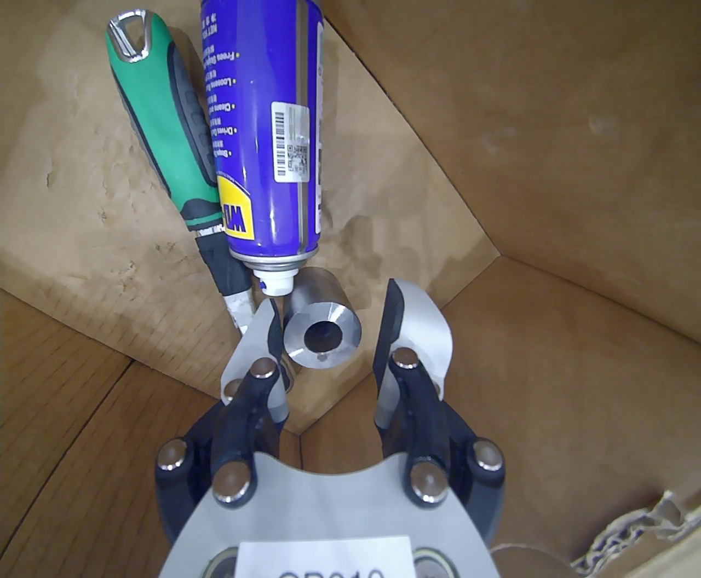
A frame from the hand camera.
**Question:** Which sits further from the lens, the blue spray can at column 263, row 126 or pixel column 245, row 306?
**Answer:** Pixel column 245, row 306 is further away.

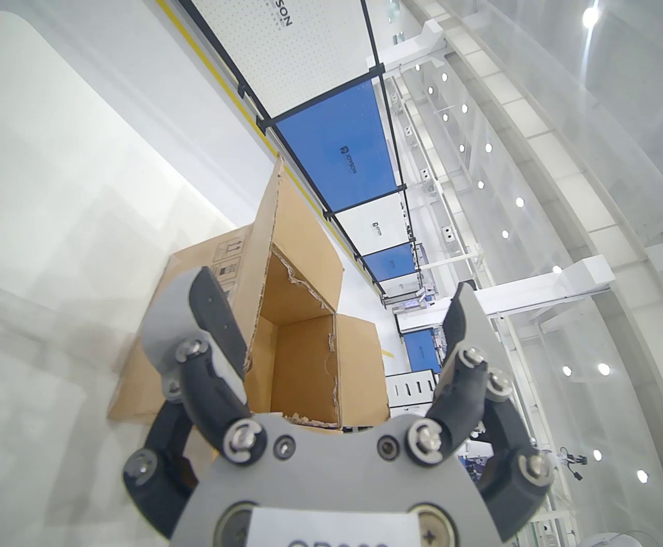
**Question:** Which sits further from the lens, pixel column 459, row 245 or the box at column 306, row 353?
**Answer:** Pixel column 459, row 245 is further away.

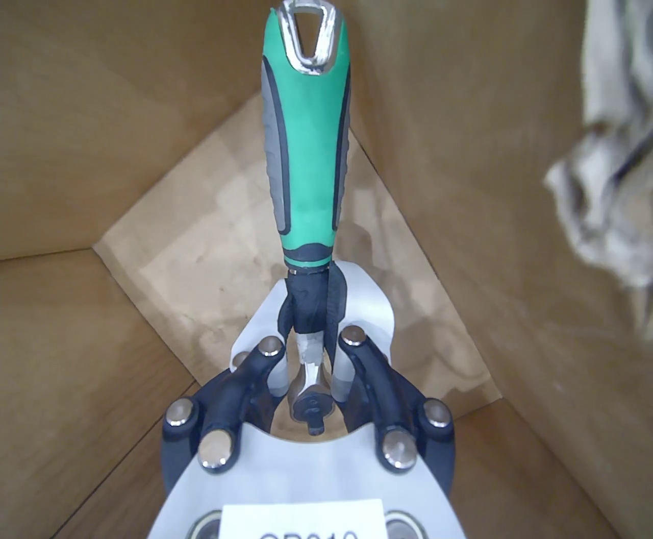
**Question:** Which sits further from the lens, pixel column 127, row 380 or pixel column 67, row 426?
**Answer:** Pixel column 127, row 380 is further away.

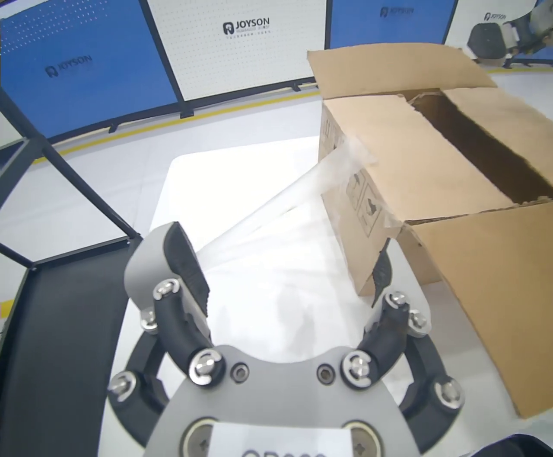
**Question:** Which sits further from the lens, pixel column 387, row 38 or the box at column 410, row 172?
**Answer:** Pixel column 387, row 38 is further away.

